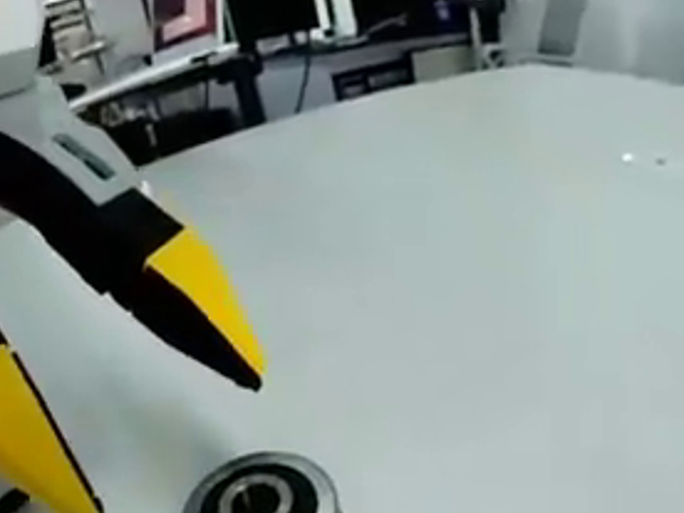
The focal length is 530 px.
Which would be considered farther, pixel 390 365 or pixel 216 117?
pixel 216 117

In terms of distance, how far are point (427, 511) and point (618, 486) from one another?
60 millimetres

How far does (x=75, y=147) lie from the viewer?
0.492ft

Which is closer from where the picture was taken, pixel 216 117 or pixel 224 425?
pixel 224 425

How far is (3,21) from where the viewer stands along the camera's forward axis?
0.12 meters

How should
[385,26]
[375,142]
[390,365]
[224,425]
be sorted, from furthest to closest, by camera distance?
[385,26] → [375,142] → [390,365] → [224,425]

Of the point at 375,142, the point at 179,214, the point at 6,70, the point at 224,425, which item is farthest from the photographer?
the point at 375,142

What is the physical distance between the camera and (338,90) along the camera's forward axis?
2139 mm

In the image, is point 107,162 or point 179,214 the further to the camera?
point 179,214

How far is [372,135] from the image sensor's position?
551mm

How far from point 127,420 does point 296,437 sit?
70mm

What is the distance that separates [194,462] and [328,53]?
208.8 centimetres

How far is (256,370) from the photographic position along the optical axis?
0.14 m

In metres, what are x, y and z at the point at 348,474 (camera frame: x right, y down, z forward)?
(0.003, 0.067, 0.152)

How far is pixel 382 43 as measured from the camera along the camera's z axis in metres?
2.12

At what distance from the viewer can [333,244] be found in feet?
1.00

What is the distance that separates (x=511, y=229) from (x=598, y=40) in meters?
2.18

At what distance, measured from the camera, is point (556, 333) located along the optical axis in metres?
0.20

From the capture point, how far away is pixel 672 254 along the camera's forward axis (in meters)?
0.25

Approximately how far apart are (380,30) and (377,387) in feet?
7.91

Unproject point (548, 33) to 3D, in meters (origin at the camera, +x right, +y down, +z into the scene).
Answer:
(0.925, -0.992, 2.040)

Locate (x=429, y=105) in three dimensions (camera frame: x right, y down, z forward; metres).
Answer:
(0.120, -0.202, 0.676)

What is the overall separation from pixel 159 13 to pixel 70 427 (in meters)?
0.86
